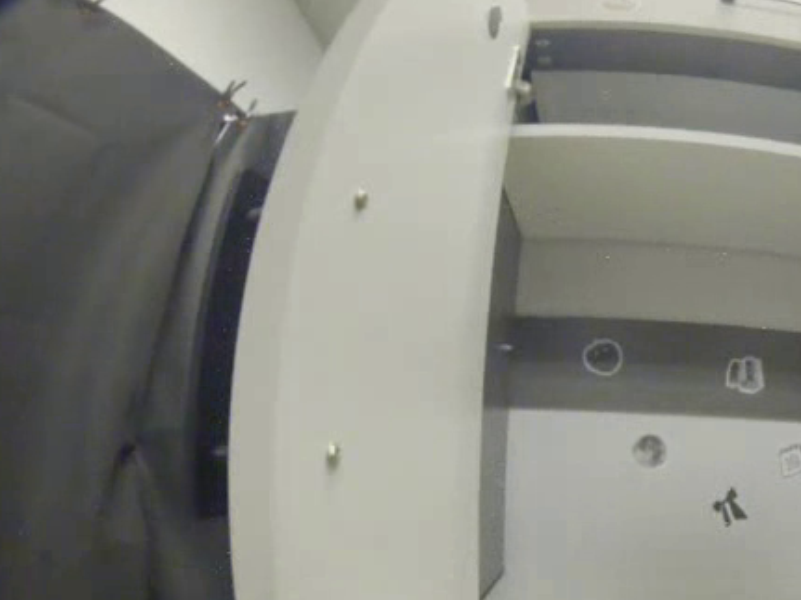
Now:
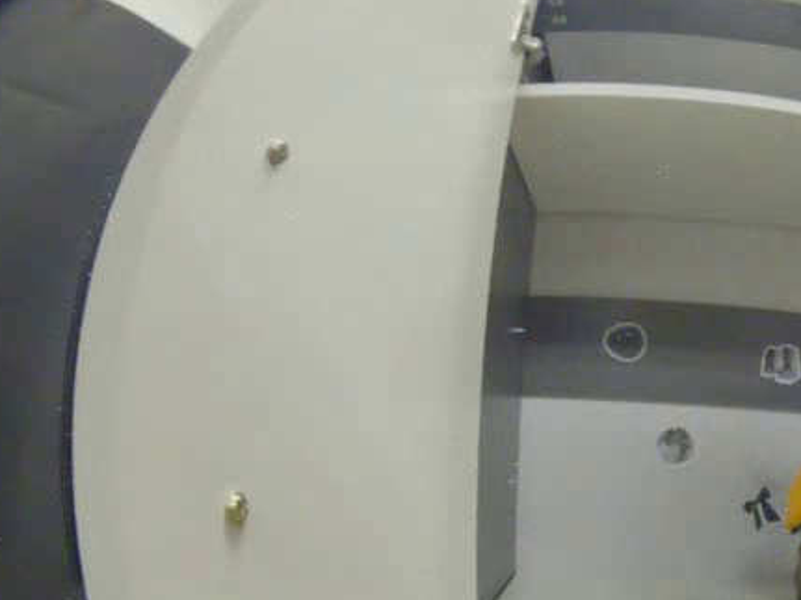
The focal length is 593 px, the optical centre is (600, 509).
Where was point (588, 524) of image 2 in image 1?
[572, 523]
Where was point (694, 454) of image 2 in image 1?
[666, 458]
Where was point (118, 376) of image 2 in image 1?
[277, 355]
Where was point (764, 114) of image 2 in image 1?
[724, 152]
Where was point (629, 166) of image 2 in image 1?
[605, 199]
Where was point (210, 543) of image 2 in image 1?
[319, 480]
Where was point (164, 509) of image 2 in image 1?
[296, 450]
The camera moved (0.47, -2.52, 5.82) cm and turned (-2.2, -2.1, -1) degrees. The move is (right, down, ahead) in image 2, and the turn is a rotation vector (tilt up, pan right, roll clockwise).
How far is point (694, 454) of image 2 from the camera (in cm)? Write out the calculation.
Same point in image 1: (666, 458)
Lens distortion: too large to triangulate
Depth ~ 57.1 cm
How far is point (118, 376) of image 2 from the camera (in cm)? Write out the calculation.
Same point in image 1: (277, 355)
Lens distortion: too large to triangulate
Depth ~ 7.2 cm
